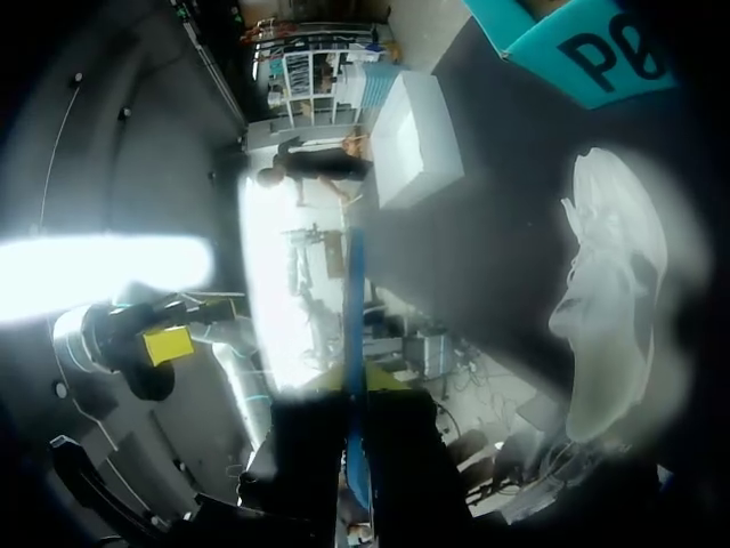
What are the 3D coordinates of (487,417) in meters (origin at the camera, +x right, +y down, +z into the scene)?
(1.047, 1.124, 1.484)

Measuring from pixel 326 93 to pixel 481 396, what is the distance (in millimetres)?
4694

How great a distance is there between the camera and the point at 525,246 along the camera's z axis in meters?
0.314

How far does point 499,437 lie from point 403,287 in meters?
1.518

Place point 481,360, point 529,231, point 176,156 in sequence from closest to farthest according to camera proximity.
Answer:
point 529,231, point 481,360, point 176,156

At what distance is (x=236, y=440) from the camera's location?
336.4 centimetres

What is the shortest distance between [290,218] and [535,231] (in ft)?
15.201

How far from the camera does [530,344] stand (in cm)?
31.3

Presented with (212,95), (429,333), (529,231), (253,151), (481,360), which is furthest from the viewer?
(253,151)

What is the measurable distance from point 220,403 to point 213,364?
717 millimetres

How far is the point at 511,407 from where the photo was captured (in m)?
1.205

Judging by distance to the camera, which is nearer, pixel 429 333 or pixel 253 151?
pixel 429 333

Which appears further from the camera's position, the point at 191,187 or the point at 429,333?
the point at 191,187

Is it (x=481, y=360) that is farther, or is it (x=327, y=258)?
(x=327, y=258)

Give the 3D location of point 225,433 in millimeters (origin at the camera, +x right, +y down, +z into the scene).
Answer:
(-2298, 2719, 3080)

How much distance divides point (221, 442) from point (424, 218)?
14.630 ft

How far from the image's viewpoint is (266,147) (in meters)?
4.383

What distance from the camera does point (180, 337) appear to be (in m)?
0.141

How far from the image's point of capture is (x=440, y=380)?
2320 millimetres

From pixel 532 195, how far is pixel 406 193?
373 millimetres

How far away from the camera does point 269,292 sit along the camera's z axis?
4.508m

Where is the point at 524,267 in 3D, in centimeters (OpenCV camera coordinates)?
(27.1, -1.5, 32.3)

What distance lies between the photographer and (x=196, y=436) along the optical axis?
2.310 m
